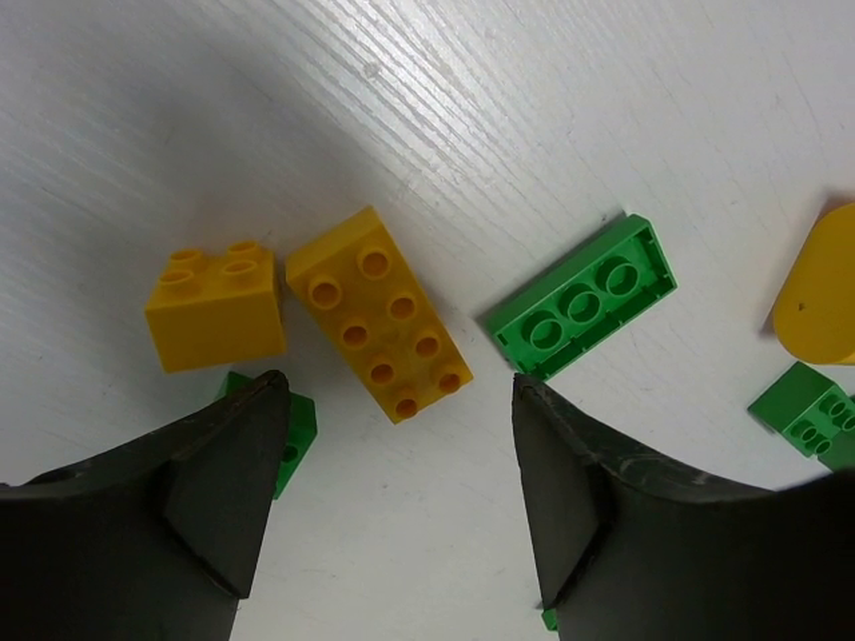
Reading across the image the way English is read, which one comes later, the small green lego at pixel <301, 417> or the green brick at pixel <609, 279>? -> The green brick.
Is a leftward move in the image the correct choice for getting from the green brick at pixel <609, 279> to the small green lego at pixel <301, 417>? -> Yes.
